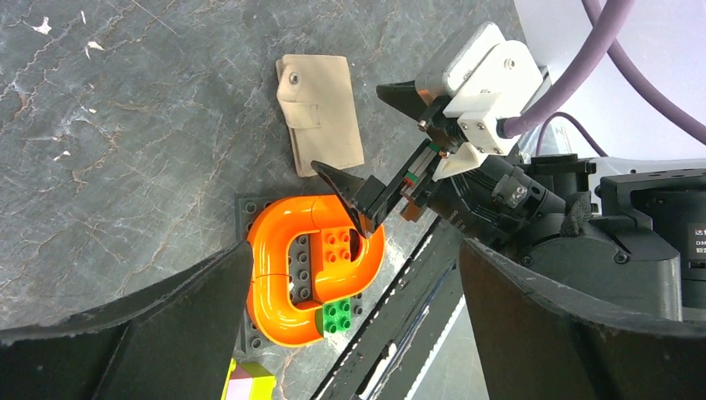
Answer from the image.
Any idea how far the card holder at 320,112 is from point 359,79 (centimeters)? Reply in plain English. Measured in 3D, the distance from the card holder at 320,112 to point 359,79 is 7.3 centimeters.
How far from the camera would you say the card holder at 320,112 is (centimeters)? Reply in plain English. The card holder at 320,112 has a depth from the camera of 33.5 centimeters.
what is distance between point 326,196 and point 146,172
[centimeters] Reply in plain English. The segment joining point 326,196 and point 146,172 has a length of 14.0 centimeters.
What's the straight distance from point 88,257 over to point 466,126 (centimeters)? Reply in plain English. The distance from point 88,257 to point 466,126 is 24.4 centimeters.
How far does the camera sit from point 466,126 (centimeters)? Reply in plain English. Point 466,126 sits 15.7 centimeters from the camera.
